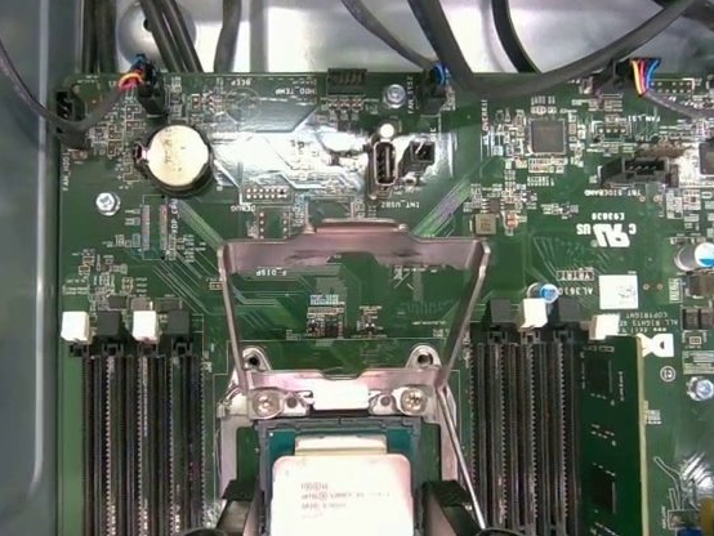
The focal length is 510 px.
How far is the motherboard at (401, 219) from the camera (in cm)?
16.7
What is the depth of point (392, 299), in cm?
16.8
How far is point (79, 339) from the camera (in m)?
0.148
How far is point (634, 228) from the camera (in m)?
0.171
